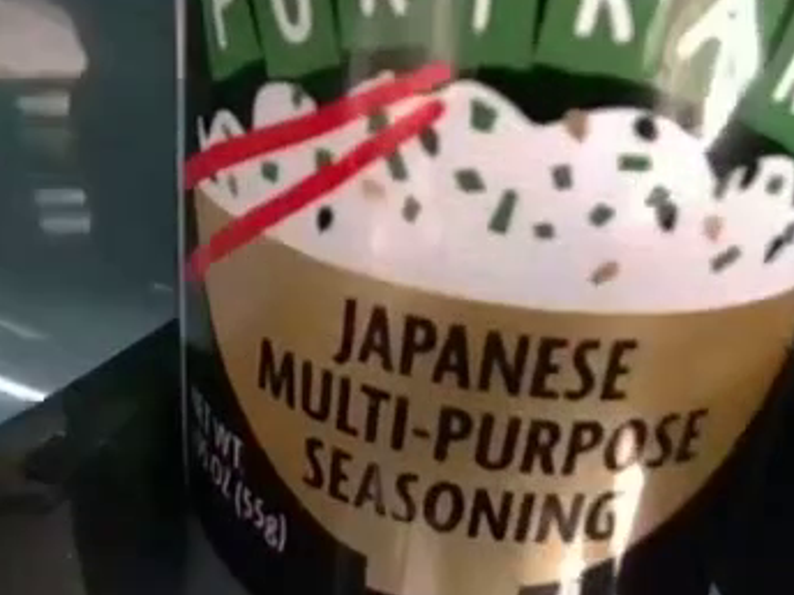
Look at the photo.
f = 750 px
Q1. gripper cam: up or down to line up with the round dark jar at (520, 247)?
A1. up

